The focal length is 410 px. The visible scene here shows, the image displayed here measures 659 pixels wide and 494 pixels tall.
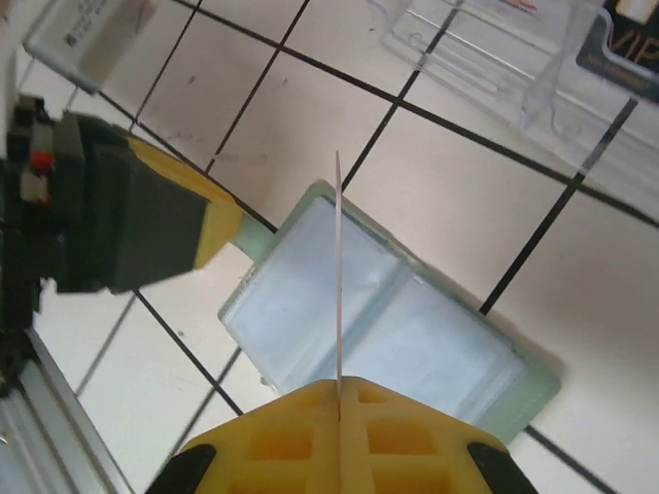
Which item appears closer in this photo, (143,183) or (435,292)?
(143,183)

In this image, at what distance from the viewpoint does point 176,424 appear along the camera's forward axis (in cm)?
26.2

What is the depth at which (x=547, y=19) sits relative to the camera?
0.634 ft

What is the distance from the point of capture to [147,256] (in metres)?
0.18

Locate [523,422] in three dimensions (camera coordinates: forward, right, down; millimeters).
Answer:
(173, 83, 73)

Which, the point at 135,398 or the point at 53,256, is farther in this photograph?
the point at 135,398

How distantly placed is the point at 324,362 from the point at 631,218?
155mm

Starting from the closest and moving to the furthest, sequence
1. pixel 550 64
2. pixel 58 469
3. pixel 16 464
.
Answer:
pixel 550 64 → pixel 58 469 → pixel 16 464

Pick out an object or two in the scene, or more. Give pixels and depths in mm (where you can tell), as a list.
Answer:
- open card holder (412, 319): 202 mm
- black card (628, 41): 138 mm
- clear tray (485, 51)
- pale card (338, 257)

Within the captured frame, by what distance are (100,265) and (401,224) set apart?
0.468 feet

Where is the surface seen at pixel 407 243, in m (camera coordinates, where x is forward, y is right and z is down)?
(0.210, 0.040, -0.004)

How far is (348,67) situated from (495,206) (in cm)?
12.2

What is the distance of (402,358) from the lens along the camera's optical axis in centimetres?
20.0

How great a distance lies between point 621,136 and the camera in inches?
6.79

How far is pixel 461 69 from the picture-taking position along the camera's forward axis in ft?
0.69

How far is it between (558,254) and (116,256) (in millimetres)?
191

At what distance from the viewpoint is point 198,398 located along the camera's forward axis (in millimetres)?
256

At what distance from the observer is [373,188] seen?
0.22m
